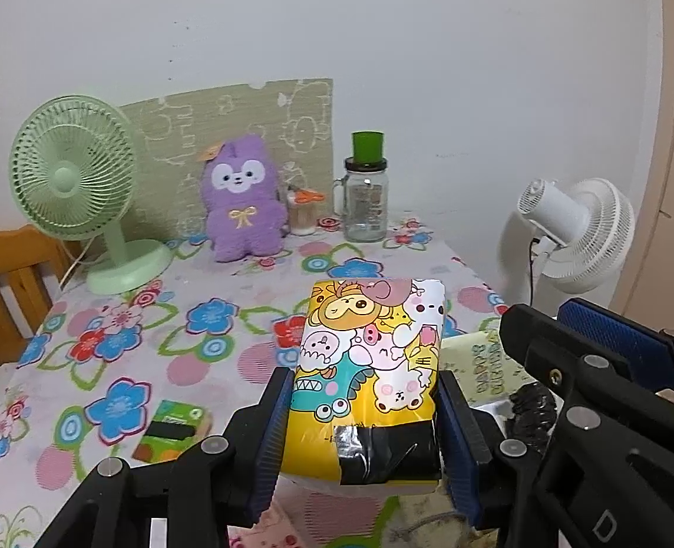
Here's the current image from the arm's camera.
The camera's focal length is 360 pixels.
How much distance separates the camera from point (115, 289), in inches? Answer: 20.4 inches
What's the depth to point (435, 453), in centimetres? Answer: 9.2 centimetres
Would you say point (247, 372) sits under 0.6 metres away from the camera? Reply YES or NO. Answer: YES
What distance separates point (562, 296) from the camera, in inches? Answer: 41.2 inches
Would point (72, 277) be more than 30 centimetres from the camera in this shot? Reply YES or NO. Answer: YES
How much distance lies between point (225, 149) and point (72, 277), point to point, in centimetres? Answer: 39.7 centimetres
